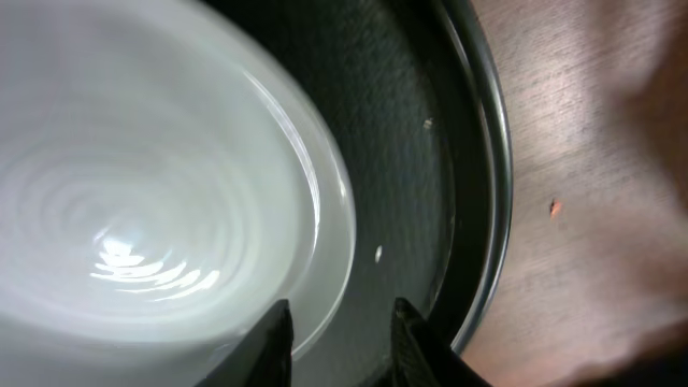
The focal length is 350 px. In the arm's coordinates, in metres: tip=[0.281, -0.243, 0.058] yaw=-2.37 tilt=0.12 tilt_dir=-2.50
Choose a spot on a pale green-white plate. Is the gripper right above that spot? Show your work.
Pale green-white plate: pixel (141, 183)
Spot straight below the gripper: (326, 207)
Gap right in the image: about -0.071 m
Gap up in the image: about 0.016 m
Image right, in the arm's axes = (cos(yaw), sin(yaw)) = (cos(-2.37), sin(-2.37)) = (-0.717, -0.697)
Image up, in the arm's axes = (-sin(yaw), cos(yaw)) = (0.697, -0.717)
Move = gap right * image right + gap up * image up = -0.071 * (-0.717, -0.697) + 0.016 * (0.697, -0.717) = (0.062, 0.038) m
New position = tip + move = (0.281, -0.243) + (0.062, 0.038) = (0.343, -0.205) m
Distance to move = sqrt(0.062^2 + 0.038^2) = 0.073 m
Lined up (within 0.02 m)? 0.073 >= 0.02, so no
